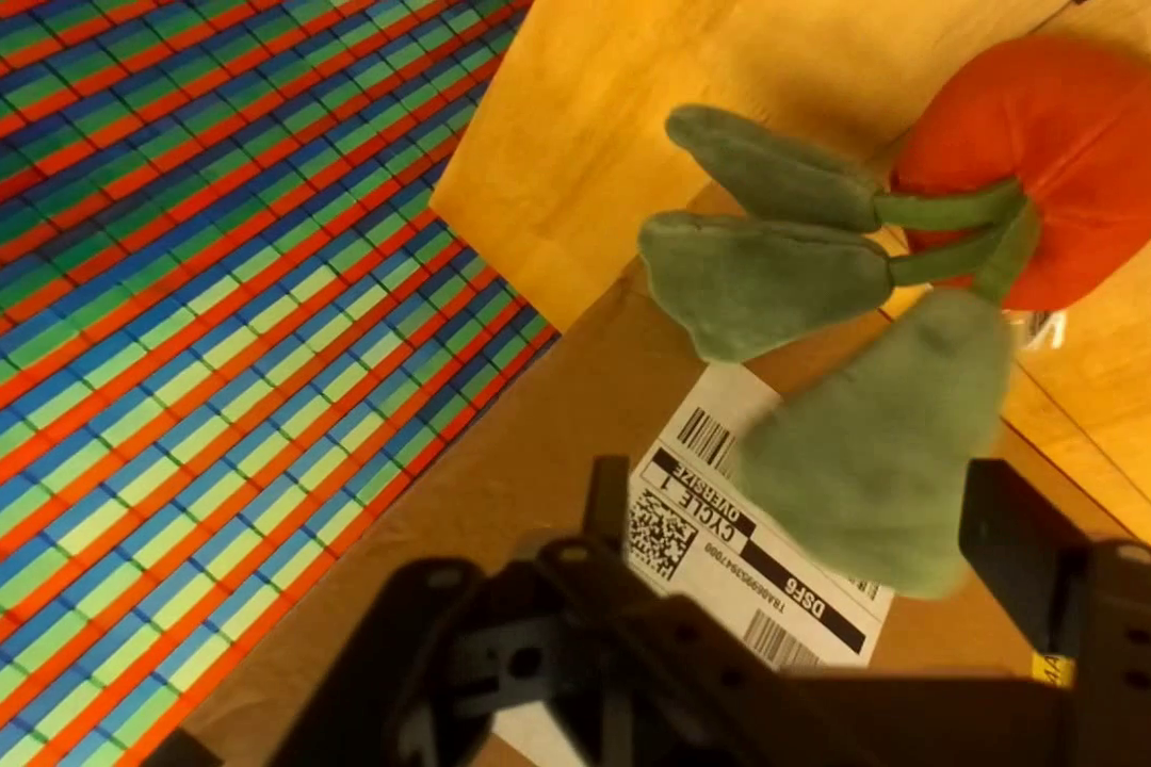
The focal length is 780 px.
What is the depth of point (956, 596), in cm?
29.4
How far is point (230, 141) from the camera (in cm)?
66.7
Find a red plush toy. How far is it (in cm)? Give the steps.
Position in the image: (1068, 160)
Endpoints: (964, 66), (1140, 250)
Size in pixels = √((1140 − 964)² + (250 − 66)²) = 255 px
Actual size ≈ 7.9 cm
Distance = focal length × actual size / size in pixels = 780 × 7.9 / 255 = 24.2 cm
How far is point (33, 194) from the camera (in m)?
0.58
